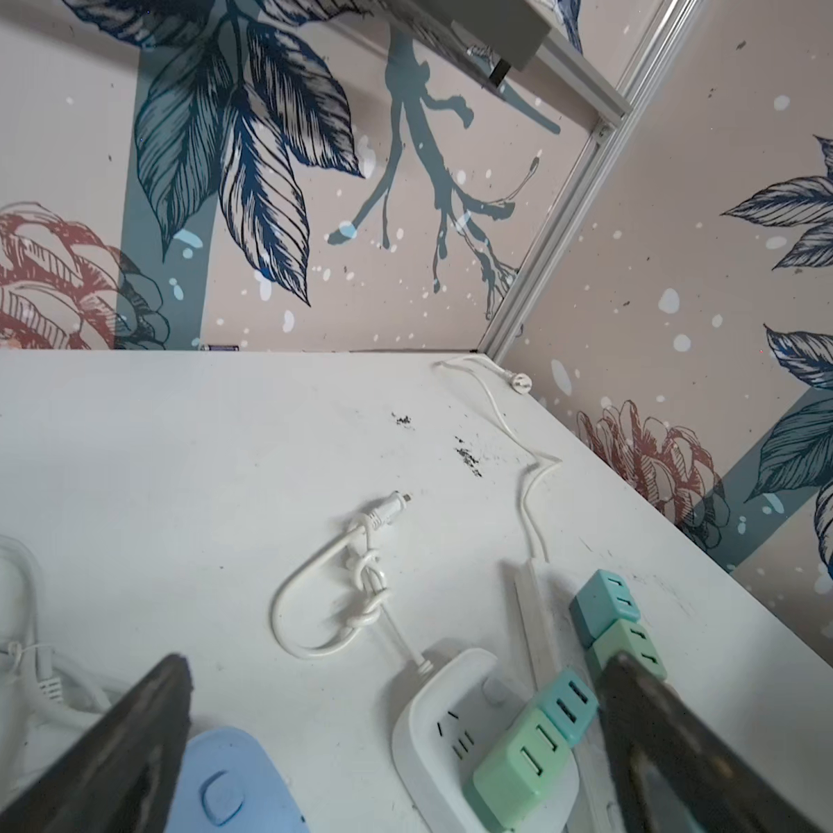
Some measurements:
If we keep only the pixel columns to the right of the plug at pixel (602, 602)'s center, is the white power strip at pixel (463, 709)'s center kept? No
A person stands across from the camera looking straight at it. To that person, is the plug on the left or right side of the white power strip? Left
